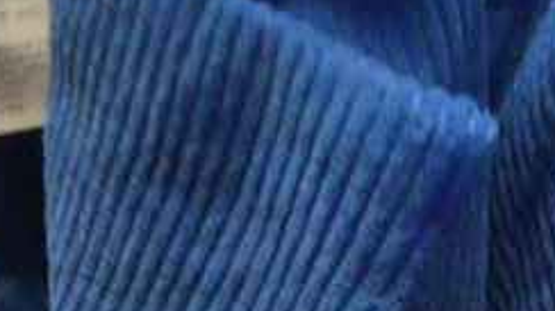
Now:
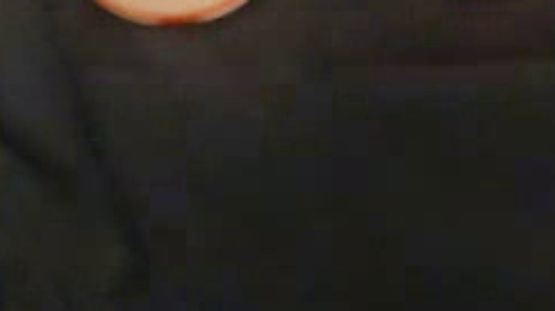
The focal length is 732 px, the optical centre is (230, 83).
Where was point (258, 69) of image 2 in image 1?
hidden
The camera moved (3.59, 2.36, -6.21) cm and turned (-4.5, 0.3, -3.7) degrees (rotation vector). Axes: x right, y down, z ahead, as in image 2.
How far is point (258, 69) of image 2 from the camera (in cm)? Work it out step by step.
In image 1: hidden, so can't triangulate
Estimated depth ~ 71.9 cm
